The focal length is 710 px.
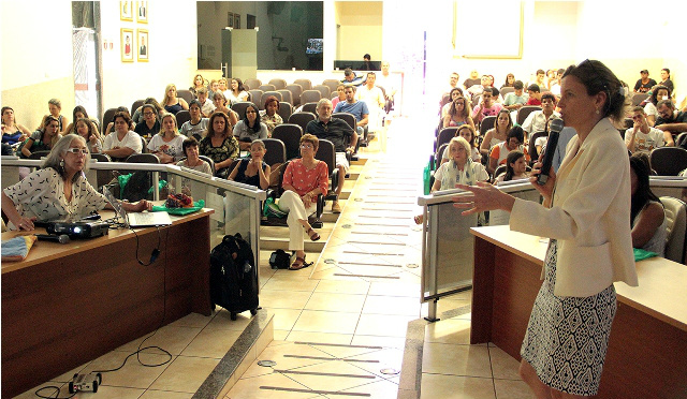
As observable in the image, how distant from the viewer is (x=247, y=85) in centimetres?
1585

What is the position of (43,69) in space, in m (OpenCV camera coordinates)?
(-4.76, -2.07, 11.33)

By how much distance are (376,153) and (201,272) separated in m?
7.25

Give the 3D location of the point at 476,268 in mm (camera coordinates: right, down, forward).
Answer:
(779, 407, 4195)

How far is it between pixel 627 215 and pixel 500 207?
390 mm

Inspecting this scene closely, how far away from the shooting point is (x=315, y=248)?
700 cm

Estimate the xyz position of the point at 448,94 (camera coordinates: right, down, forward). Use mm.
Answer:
(1860, -1860, 12688)

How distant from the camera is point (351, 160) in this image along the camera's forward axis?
1001 centimetres

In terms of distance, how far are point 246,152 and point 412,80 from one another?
11731 mm

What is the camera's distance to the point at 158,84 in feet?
50.7

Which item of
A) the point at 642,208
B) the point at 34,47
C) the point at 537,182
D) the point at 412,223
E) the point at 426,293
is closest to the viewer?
the point at 537,182

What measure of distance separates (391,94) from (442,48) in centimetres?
378

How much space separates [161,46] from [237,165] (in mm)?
9695

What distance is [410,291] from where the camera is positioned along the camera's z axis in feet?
19.1

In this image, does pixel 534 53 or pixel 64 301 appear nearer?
pixel 64 301

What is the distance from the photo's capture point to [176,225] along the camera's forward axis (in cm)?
466

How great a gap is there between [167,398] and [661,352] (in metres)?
2.33

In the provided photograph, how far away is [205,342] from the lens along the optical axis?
438 cm

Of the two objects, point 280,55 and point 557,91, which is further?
point 280,55

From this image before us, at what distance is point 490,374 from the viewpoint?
384 centimetres

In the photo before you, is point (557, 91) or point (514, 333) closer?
point (514, 333)

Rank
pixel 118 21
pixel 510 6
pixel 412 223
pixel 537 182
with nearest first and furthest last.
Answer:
pixel 537 182, pixel 412 223, pixel 118 21, pixel 510 6

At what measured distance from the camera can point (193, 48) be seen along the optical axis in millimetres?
17656
